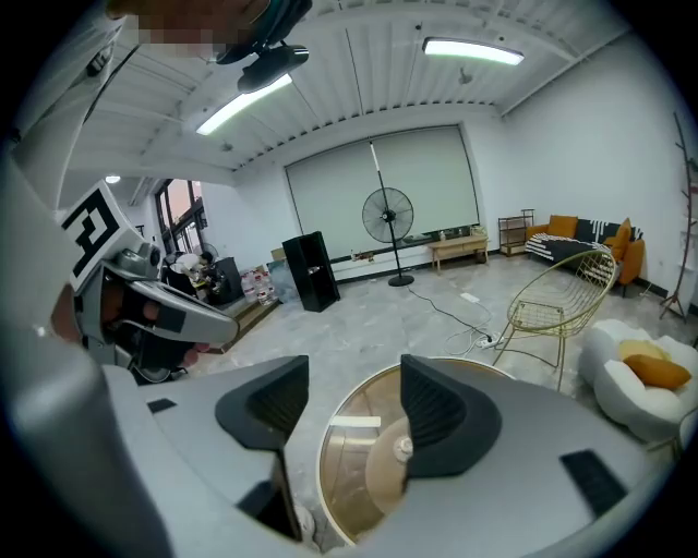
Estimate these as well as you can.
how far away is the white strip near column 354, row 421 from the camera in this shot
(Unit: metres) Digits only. 0.430
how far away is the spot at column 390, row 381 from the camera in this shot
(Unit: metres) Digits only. 0.532
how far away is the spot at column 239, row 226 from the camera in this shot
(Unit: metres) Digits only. 3.182
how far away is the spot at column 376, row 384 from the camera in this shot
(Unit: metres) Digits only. 0.525
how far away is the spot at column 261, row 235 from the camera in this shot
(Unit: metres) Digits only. 3.174
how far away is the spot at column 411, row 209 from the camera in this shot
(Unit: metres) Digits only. 2.118
